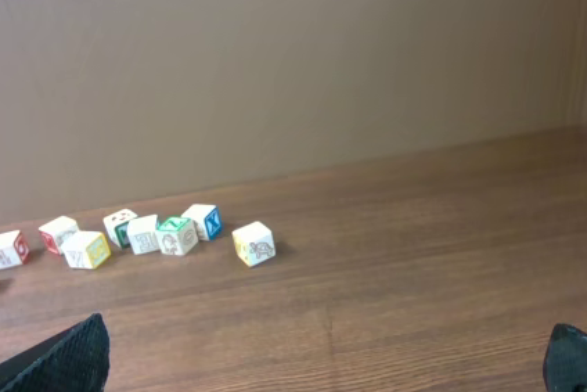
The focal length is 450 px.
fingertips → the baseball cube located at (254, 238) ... 35.3cm
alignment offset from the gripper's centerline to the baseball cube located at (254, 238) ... 7.4cm to the left and 16.3cm down
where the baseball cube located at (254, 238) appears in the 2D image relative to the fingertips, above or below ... above
